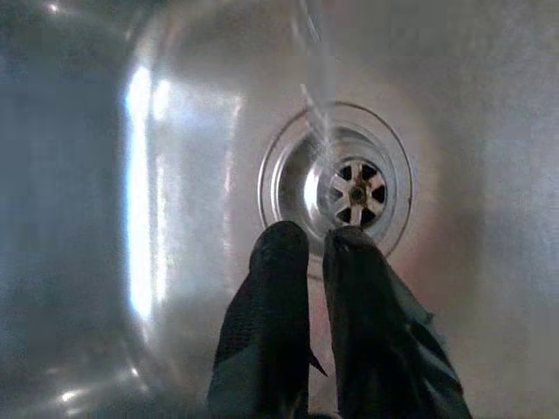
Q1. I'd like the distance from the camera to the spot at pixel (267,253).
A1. 8.2 centimetres

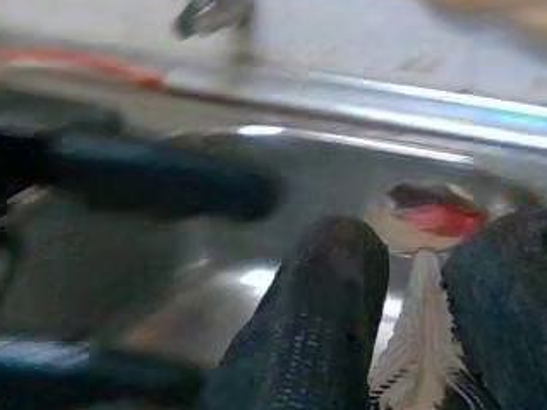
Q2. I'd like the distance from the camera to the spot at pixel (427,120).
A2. 57.8 centimetres

